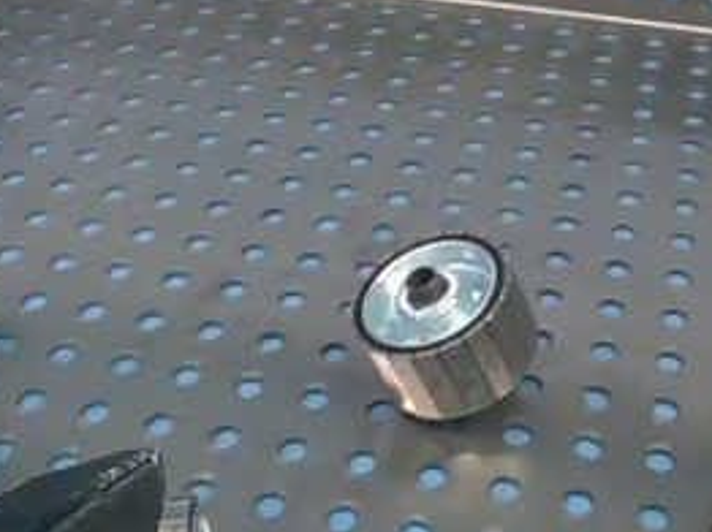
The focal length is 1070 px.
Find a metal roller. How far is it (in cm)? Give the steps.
Pixel: (444, 313)
Endpoints: (407, 247), (486, 405)
Size in pixels = sqrt((486 - 407)**2 + (405 - 247)**2) = 177 px
Physical size ~ 4.1 cm
Depth = focal length * physical size / size in pixels = 1070 * 4.1 / 177 = 24.8 cm
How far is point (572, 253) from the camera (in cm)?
28.1
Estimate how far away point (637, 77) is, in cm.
34.2
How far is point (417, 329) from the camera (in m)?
0.227
